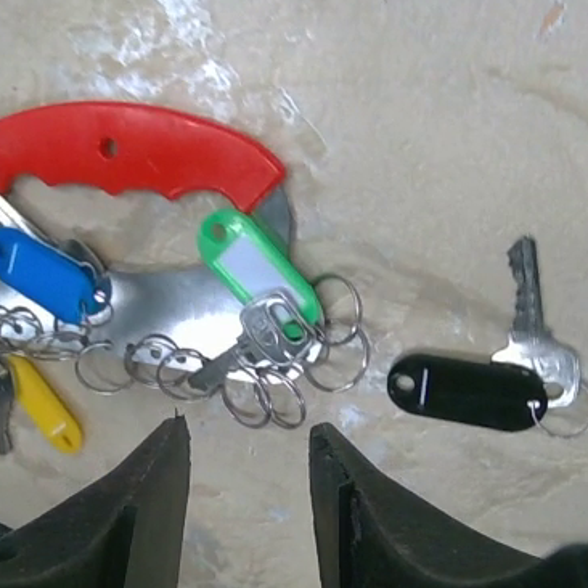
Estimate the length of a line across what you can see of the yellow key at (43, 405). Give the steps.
True size ≈ 4.7 cm
Opposite edges: (9, 360), (76, 450)
Size in the image = sqrt((76 - 9)^2 + (450 - 360)^2) = 112 px
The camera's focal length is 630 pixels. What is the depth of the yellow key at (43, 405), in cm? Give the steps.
Distance = focal length * true size / size in the image = 630 * 4.7 / 112 = 26.4 cm
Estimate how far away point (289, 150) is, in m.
0.192
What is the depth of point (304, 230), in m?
0.200
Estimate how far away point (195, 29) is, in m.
0.188
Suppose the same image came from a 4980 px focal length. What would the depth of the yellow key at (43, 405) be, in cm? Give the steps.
Distance = focal length * true size / size in the image = 4980 * 4.7 / 112 = 209.0 cm
